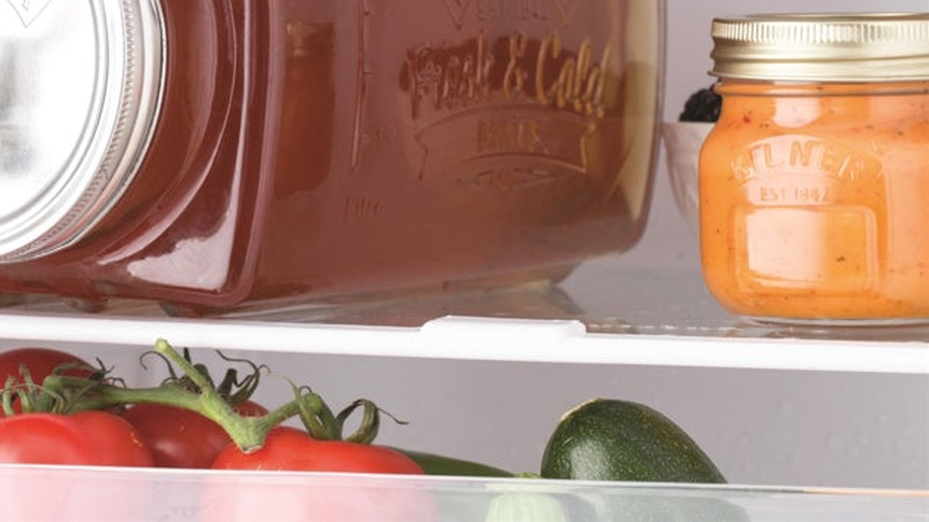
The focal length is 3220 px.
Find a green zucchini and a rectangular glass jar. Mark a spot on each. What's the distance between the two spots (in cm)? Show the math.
Green zucchini: at (624, 447), depth ≈ 92.1 cm
Rectangular glass jar: at (357, 46), depth ≈ 90.8 cm
Difference across the image ≈ 13.8 cm
Depth difference = 92.1 − 90.8 = 1.3 cm
Total distance = √(difference across the image² + depth difference²) = √(13.8² + 1.3²) = 13.9 cm
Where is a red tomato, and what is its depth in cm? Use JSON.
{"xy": [53, 441], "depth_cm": 90.2}
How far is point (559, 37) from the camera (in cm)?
97.4
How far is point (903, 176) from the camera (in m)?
0.871
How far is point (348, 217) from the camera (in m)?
0.911
